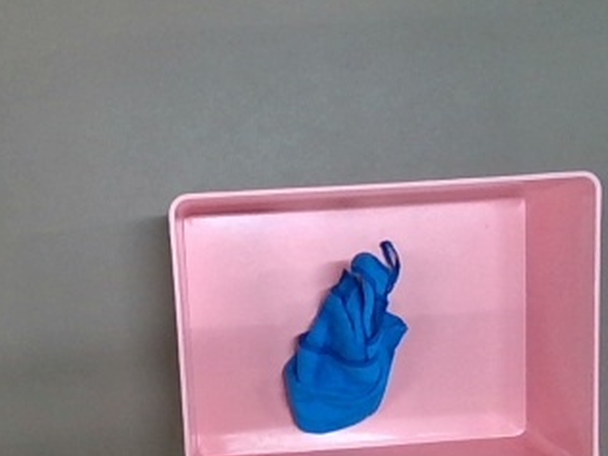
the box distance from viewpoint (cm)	66.4
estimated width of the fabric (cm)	7.1
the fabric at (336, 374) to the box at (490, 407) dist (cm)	15.1
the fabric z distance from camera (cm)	63.3
